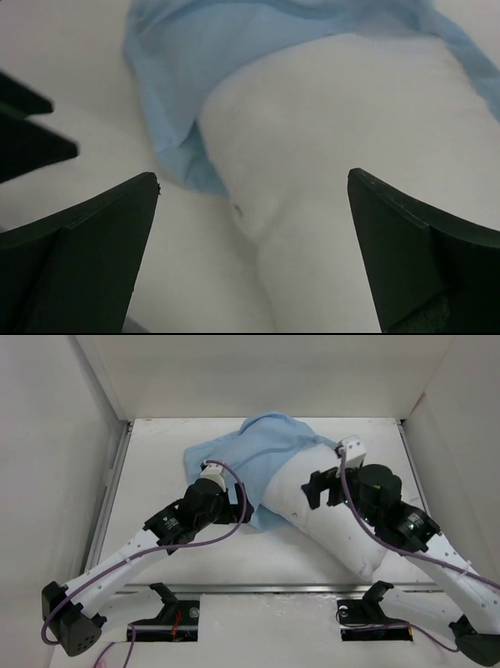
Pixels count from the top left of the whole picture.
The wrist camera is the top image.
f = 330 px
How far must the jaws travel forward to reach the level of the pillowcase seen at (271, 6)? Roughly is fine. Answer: About 0.35 m
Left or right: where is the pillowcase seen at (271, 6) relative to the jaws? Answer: Right
